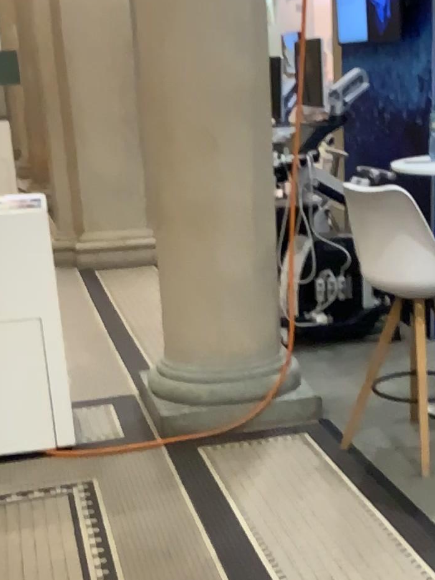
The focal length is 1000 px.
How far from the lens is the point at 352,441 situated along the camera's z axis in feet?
13.4

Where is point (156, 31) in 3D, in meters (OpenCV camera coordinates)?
(-0.23, -1.00, 4.04)

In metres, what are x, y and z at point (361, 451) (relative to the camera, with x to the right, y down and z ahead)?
(0.58, 0.65, 3.97)

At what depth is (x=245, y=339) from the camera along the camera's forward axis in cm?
434

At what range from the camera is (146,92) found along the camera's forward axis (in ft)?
13.5

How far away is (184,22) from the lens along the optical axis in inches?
159

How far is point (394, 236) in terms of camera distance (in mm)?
3598

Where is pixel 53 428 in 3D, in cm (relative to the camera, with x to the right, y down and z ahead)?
(-67, 57, 414)

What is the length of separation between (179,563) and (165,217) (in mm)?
1587

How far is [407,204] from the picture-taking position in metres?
3.62

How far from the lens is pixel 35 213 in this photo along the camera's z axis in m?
4.04

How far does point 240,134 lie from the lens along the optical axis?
4208mm

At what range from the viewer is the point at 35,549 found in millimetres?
3303
